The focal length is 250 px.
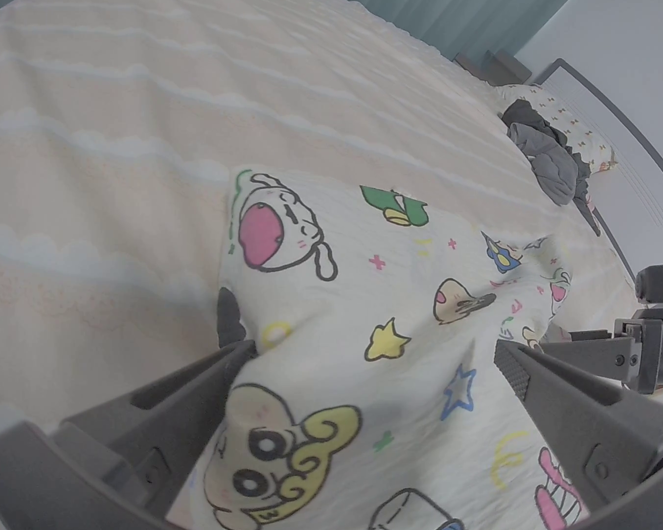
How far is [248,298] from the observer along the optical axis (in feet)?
0.34

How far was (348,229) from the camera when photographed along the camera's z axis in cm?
11.6

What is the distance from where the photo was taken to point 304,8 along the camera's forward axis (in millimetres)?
369

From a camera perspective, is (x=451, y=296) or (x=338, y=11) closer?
(x=451, y=296)

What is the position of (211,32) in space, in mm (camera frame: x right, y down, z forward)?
(-148, -247, 200)

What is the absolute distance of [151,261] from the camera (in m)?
0.11

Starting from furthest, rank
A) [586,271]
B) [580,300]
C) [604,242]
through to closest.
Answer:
[604,242] > [586,271] > [580,300]

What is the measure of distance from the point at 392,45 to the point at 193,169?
649 mm

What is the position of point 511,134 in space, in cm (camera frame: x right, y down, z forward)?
(49.7, -35.6, 53.3)

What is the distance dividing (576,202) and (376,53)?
0.88 meters

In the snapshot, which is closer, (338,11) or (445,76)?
(338,11)

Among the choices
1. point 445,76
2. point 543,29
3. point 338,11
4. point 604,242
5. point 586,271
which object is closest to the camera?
point 586,271

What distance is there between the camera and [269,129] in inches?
6.92

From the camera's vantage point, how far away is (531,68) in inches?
38.79

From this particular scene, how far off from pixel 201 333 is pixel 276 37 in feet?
1.15

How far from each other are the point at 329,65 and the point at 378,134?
0.14 meters

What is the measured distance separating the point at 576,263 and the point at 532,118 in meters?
0.54

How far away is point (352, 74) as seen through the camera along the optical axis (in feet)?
0.93

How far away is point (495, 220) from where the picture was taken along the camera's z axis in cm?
26.6

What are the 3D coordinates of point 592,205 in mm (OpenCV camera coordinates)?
(986, -189, 635)

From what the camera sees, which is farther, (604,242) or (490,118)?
(604,242)

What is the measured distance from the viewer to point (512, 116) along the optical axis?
0.59 m

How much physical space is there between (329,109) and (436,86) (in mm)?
410
